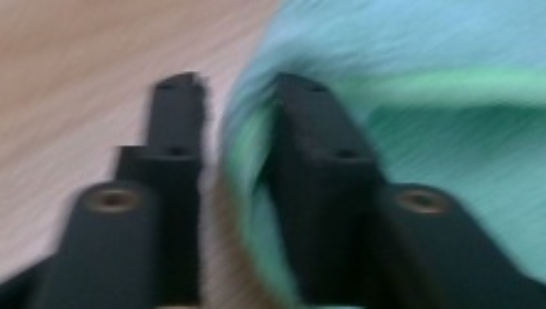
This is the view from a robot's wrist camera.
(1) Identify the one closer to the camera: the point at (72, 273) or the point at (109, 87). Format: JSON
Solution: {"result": "point at (72, 273)"}
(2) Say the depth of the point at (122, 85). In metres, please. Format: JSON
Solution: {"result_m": 0.127}
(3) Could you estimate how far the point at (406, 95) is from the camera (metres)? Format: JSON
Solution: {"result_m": 0.108}
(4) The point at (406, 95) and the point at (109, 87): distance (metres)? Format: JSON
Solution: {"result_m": 0.068}
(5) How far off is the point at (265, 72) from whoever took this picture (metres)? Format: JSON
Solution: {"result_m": 0.105}
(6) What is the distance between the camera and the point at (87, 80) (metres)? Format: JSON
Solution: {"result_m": 0.125}
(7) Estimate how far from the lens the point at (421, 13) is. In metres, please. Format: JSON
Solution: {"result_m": 0.120}
